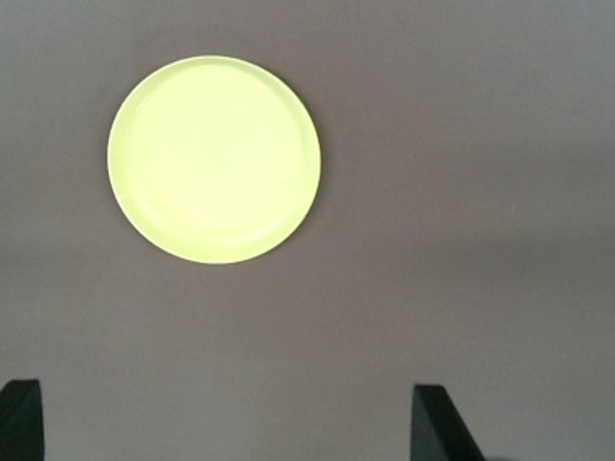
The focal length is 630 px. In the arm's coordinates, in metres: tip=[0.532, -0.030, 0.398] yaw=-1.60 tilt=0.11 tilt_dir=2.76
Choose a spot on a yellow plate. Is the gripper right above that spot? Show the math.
Yellow plate: at (215, 156)
Spot straight below the gripper: (275, 139)
Offset right in the picture: about -0.054 m
Offset up in the picture: about -0.016 m
Picture right, in the arm's axes = (cos(yaw), sin(yaw)) = (cos(-1.60), sin(-1.60)) = (-0.029, -1.000)
Picture up, in the arm's axes = (-sin(yaw), cos(yaw)) = (1.000, -0.029)
Move = offset right * picture right + offset up * picture up = -0.054 * (-0.029, -1.000) + (-0.016) * (1.000, -0.029) = (-0.014, 0.054) m
Target = tip + move = (0.532, -0.030) + (-0.014, 0.054) = (0.518, 0.024) m
Length of the move = sqrt((-0.014)^2 + 0.054^2) = 0.056 m
Lined up (within 0.02 m)? 0.056 >= 0.02, so no
